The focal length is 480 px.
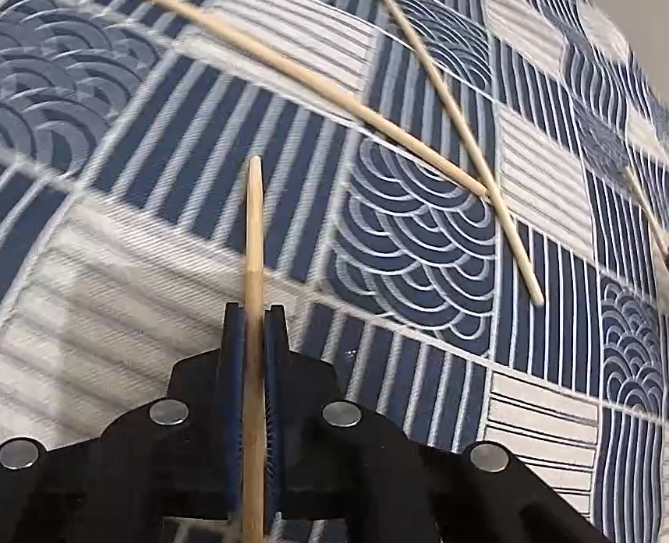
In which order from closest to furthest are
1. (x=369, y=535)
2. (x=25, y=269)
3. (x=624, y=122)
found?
(x=369, y=535)
(x=25, y=269)
(x=624, y=122)

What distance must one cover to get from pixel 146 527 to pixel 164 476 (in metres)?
0.013

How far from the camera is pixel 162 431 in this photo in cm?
7.0

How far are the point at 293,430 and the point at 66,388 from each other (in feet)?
0.206

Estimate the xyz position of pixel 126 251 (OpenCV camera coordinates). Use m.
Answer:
(-0.057, -0.005, 0.123)

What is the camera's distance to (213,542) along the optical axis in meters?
0.106

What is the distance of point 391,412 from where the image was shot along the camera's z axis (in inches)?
5.60

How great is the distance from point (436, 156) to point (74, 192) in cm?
13.8

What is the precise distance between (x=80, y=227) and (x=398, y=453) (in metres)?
0.101

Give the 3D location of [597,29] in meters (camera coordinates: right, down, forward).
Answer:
(0.299, -0.242, 0.416)

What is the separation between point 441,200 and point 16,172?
15.3 cm

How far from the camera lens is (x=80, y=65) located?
13.6cm

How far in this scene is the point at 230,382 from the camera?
0.282 feet

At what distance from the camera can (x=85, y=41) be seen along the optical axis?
0.139 m

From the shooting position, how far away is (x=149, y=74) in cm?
14.7

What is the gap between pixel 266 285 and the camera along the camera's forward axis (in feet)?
0.456

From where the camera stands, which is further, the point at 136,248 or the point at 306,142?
the point at 306,142

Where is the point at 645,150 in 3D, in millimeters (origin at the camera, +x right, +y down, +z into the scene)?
(271, -89, 339)

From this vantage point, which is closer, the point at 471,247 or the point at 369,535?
the point at 369,535

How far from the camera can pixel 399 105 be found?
20.1 cm

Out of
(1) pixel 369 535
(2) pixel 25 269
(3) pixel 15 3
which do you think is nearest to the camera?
(1) pixel 369 535

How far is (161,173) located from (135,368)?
60 millimetres
